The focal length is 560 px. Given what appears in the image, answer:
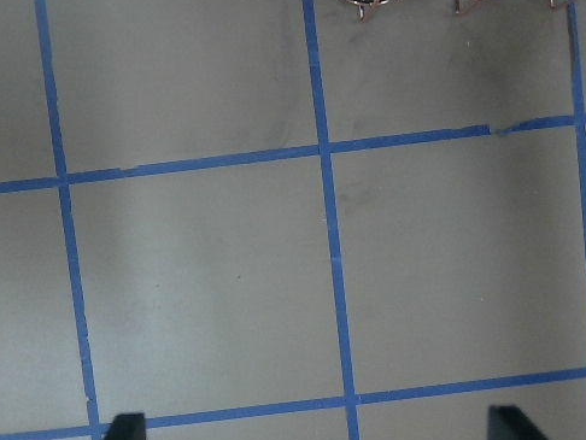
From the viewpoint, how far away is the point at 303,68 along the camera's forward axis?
0.51 metres

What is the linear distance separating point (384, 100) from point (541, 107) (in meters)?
0.15

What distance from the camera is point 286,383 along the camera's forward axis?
530 mm

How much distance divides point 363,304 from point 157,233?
0.20m

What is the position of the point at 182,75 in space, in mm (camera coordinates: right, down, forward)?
(-101, -132, 504)

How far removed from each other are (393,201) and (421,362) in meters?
0.15

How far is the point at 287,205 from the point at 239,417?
0.681ft

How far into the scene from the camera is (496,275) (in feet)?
1.73

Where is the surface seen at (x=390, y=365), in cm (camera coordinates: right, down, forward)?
(9.2, 13.8, 53.2)

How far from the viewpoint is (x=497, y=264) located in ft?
1.73

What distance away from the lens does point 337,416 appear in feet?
1.75

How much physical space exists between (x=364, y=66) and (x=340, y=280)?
198 millimetres

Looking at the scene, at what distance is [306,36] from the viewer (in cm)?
50.5

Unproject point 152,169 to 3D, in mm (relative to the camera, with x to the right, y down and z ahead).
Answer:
(-130, -47, 510)

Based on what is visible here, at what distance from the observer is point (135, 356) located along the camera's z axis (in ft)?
1.72

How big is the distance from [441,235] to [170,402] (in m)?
0.30

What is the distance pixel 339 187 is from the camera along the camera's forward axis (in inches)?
20.36

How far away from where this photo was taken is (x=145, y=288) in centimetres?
51.9
